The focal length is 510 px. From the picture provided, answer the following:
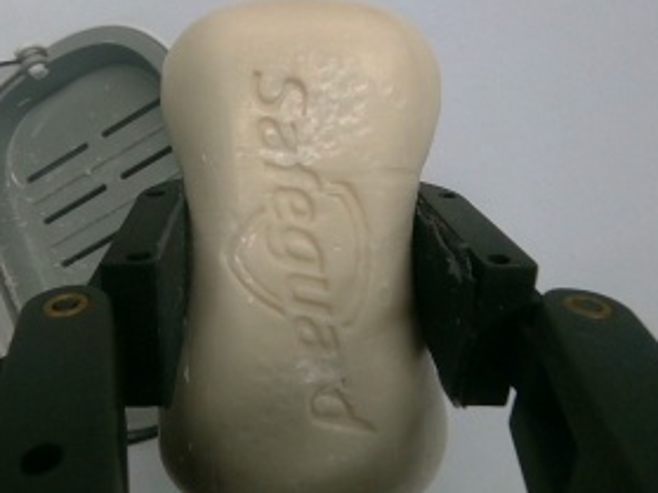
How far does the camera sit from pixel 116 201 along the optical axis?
151 mm

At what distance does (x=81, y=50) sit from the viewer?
144mm

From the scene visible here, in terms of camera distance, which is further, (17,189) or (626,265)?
(626,265)

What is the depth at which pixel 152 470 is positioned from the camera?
175 millimetres

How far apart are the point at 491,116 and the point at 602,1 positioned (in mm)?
81

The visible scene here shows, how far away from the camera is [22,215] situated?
15.2 centimetres

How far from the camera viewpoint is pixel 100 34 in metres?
0.143

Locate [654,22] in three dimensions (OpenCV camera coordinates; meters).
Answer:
(0.145, -0.101, 0.247)

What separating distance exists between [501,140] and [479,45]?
0.044 m

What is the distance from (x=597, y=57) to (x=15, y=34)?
0.821 ft

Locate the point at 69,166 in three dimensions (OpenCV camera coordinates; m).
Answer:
(-0.082, -0.025, 0.152)

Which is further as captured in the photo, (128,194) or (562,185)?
(562,185)

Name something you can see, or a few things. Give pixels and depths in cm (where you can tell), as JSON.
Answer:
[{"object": "open grey soap dish", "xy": [36, 163], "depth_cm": 15.3}, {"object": "cream soap bar", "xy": [307, 258]}]

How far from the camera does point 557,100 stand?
0.231 metres

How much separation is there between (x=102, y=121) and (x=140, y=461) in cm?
11.7

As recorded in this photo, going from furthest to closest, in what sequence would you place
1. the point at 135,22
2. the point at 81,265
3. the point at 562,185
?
the point at 562,185 > the point at 135,22 > the point at 81,265

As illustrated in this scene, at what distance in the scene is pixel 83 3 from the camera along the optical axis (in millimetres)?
201

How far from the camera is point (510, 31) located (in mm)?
234
